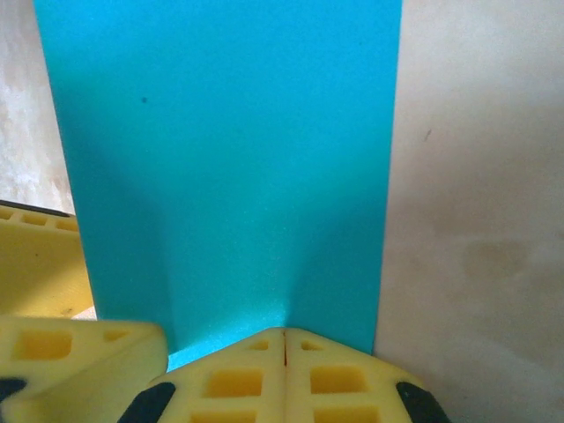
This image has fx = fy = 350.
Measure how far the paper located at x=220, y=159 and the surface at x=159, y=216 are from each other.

1 in

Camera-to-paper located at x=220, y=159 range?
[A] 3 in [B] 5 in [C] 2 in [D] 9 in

[A]

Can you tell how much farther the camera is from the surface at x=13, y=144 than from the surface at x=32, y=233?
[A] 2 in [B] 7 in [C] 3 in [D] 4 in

[D]

